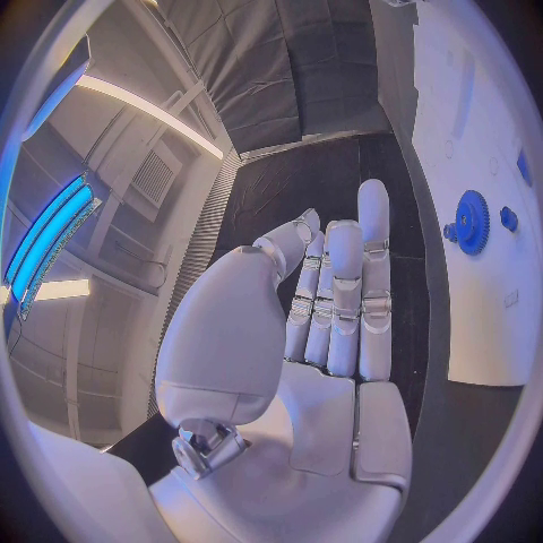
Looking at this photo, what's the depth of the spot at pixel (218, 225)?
roughly 1.22 metres
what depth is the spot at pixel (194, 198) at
roughly 1.56 metres
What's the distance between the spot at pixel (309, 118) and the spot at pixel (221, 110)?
roughly 0.73 metres
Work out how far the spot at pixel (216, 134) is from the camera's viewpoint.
roughly 2.11 metres
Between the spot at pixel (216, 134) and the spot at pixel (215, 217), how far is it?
roughly 1.77 metres
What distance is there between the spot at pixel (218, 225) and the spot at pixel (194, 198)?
roughly 0.69 metres
